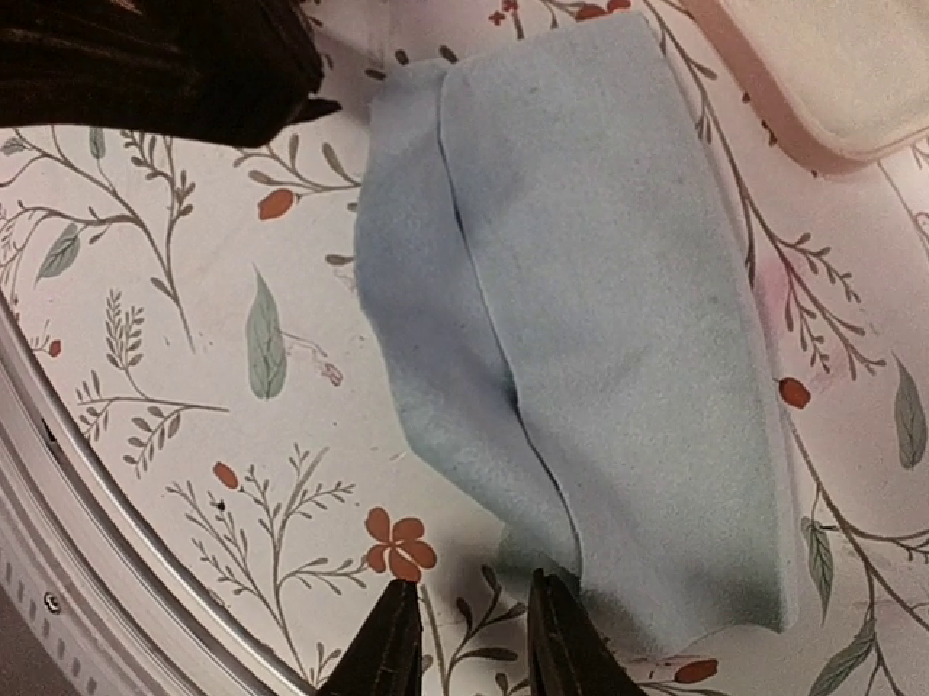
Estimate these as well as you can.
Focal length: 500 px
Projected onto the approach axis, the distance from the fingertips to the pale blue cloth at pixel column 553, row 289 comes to 29 millimetres.
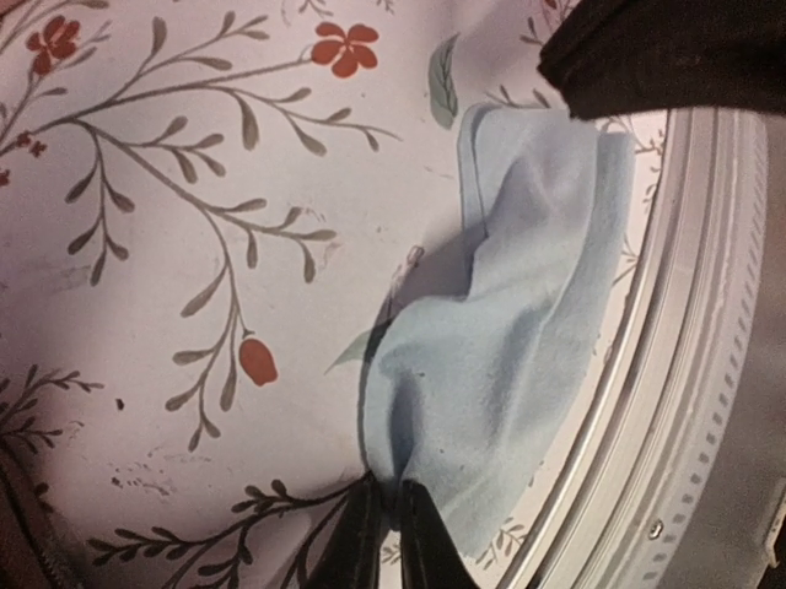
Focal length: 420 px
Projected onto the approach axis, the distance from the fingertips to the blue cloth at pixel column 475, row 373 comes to 24 millimetres.
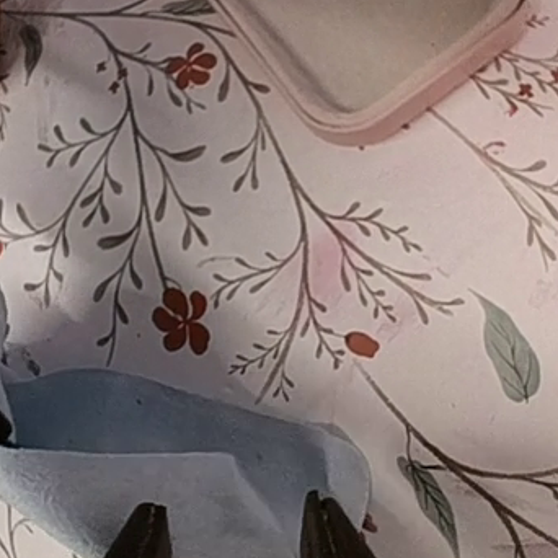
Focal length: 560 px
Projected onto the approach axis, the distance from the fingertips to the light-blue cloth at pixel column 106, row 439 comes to 37 millimetres.
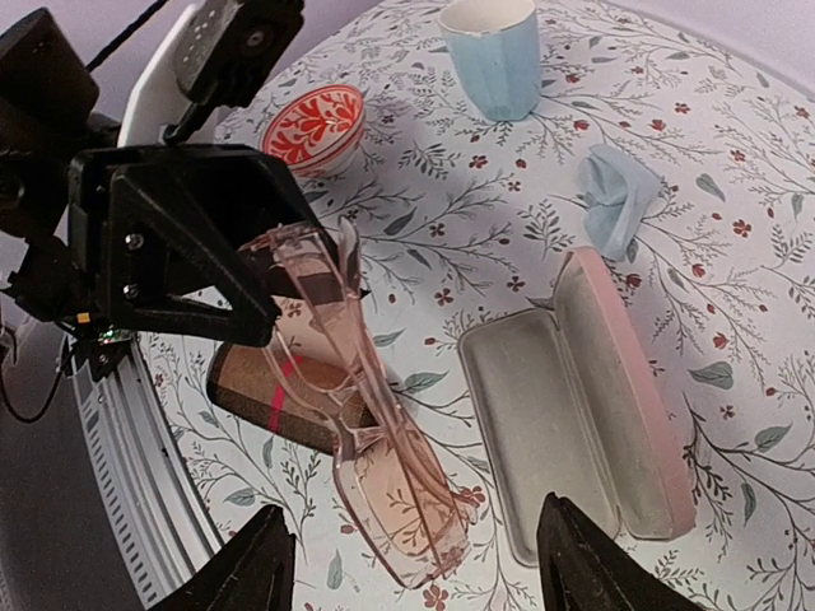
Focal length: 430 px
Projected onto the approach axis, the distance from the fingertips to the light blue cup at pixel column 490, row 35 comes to 281 millimetres.
